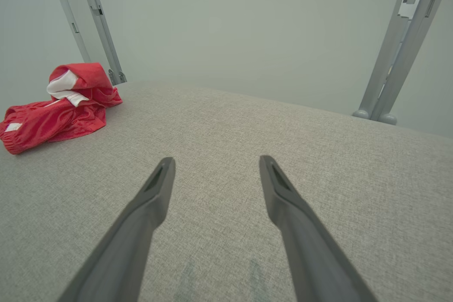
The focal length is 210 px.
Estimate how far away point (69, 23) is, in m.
0.779
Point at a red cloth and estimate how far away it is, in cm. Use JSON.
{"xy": [58, 119], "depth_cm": 30.1}
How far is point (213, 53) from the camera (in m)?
0.716
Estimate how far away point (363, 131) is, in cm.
28.4
